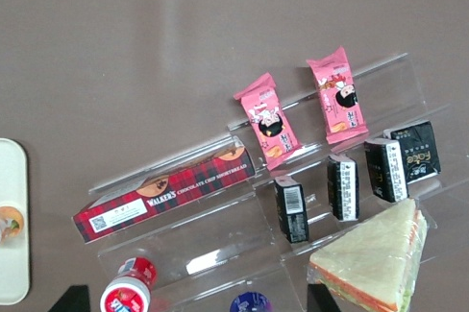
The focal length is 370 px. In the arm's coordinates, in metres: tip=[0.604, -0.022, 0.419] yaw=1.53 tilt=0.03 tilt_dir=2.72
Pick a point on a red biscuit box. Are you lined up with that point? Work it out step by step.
Red biscuit box: at (165, 196)
Where the gripper would land: (216, 176)
Gap right in the image ≈ -0.065 m
Gap up in the image ≈ -0.023 m
Image right, in the arm's axes = (cos(yaw), sin(yaw)) = (cos(1.53), sin(1.53)) = (0.041, 0.999)
Image up, in the arm's axes = (-sin(yaw), cos(yaw)) = (-0.999, 0.041)
Move = gap right × image right + gap up × image up = -0.065 × (0.041, 0.999) + (-0.023) × (-0.999, 0.041) = (0.020, -0.066) m
Goal = tip + move = (0.604, -0.022) + (0.020, -0.066) = (0.624, -0.088) m
Distance to move = √(0.020² + (-0.066)²) = 0.069 m
Lined up (within 0.02 m)? 0.069 ≥ 0.02, so no
